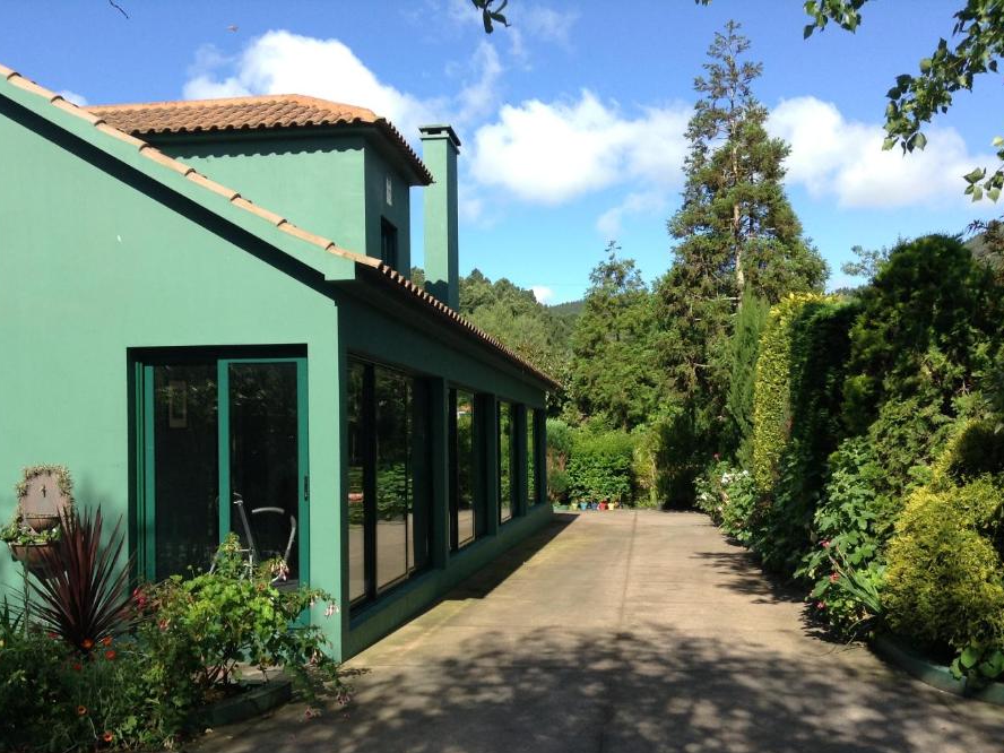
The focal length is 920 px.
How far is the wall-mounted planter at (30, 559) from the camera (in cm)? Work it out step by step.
Endpoints: (12, 558), (53, 558)
Real size: about 32.7 cm
Apparent size = 53 - 12 = 41 px
Depth = focal length * real size / apparent size = 920 * 32.7 / 41 = 733.8 cm
